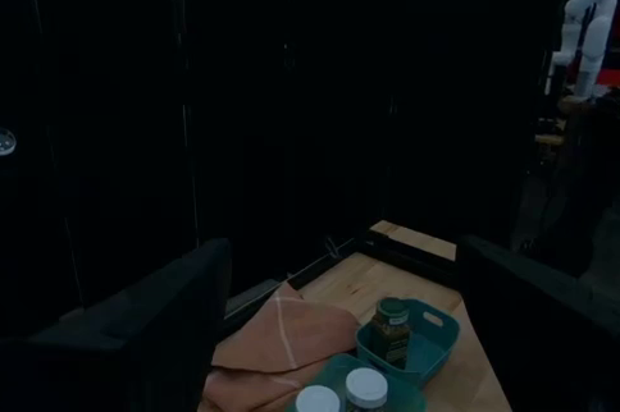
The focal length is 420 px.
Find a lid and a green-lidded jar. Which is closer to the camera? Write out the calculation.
Lid: pixel (365, 381), depth ~ 44.7 cm
Green-lidded jar: pixel (391, 329), depth ~ 56.2 cm
Compare the depths: 44.7 < 56.2
Closer: lid
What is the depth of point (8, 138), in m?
1.19
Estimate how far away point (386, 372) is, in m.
0.53
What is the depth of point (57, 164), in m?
1.33
